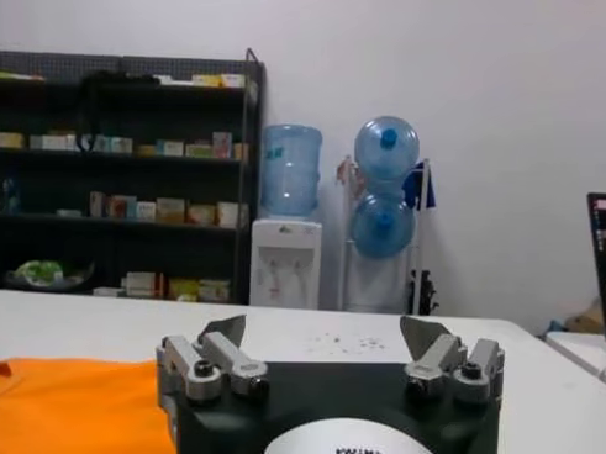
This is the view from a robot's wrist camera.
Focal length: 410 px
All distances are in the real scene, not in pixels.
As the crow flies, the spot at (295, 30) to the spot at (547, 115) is one hundred twenty-nine centimetres.
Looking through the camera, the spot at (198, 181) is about two hundred eleven centimetres away.
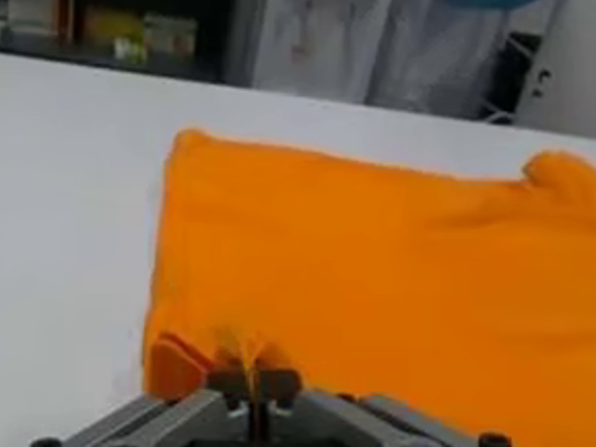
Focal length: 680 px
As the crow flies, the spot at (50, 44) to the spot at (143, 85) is one hundred twenty-three centimetres.
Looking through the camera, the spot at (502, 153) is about seventy centimetres away.
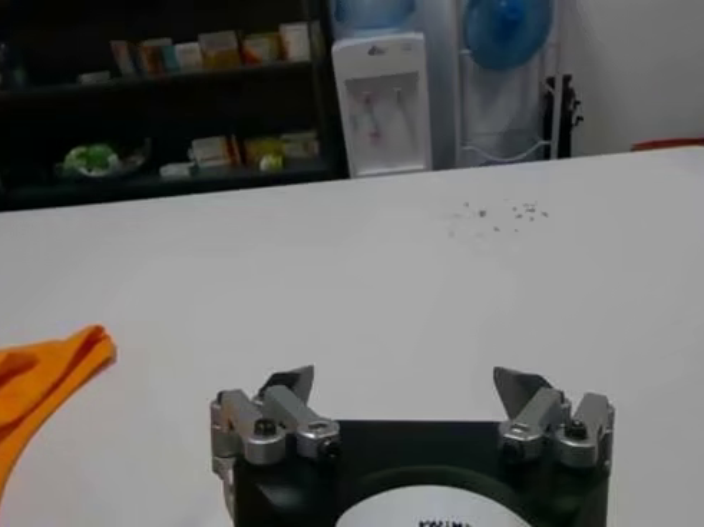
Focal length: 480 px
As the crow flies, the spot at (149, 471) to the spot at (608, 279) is thirty-eight centimetres.
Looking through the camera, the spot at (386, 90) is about one hundred fifty-three centimetres away.
